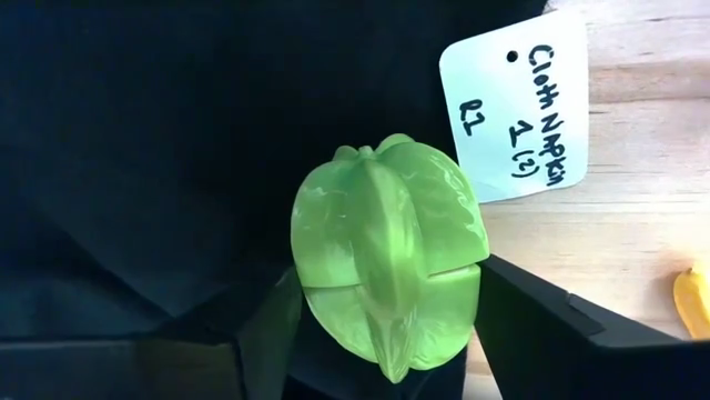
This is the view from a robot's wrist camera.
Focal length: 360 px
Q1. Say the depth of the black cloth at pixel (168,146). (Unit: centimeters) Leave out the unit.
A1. 10.8

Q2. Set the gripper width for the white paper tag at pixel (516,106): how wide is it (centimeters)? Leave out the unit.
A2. 3.7

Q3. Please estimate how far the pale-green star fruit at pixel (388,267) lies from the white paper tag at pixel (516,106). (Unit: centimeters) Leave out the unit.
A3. 5.7

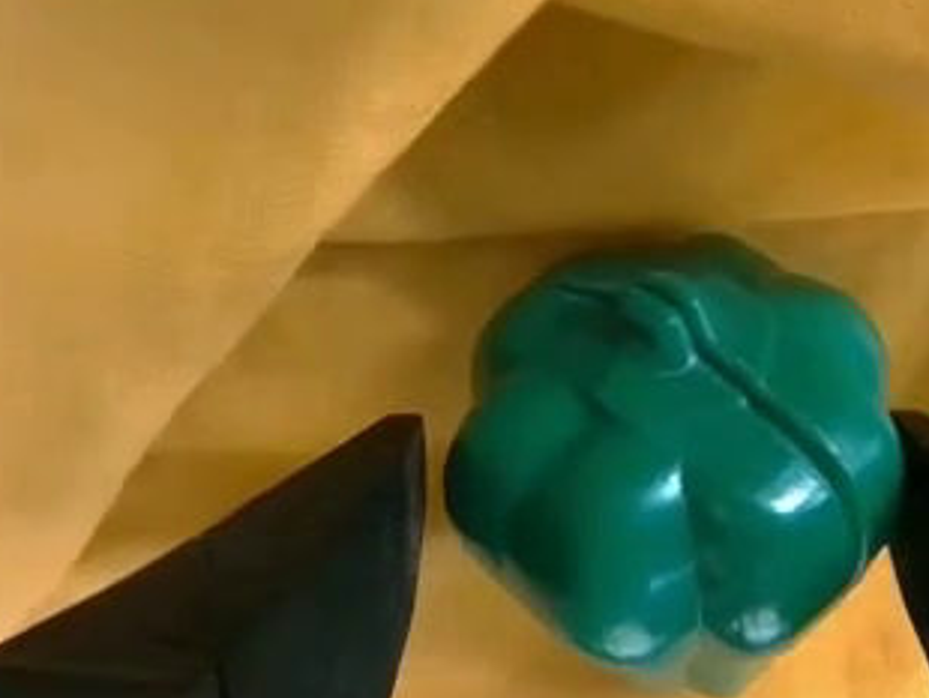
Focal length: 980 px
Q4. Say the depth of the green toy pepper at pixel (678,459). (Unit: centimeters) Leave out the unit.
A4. 8.7

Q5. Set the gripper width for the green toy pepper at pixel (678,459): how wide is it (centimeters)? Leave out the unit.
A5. 4.3

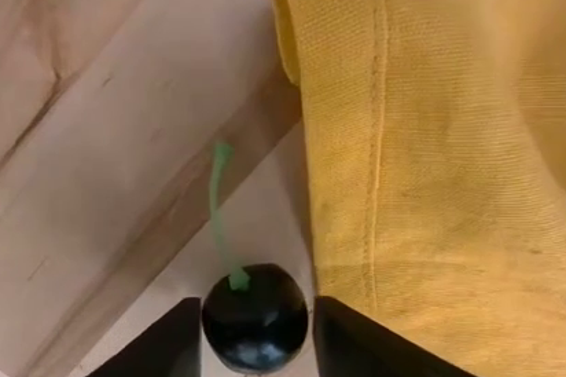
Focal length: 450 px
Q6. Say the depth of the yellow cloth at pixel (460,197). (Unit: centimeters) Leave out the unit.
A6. 9.0

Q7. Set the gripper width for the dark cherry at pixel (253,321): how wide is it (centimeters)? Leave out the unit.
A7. 2.3

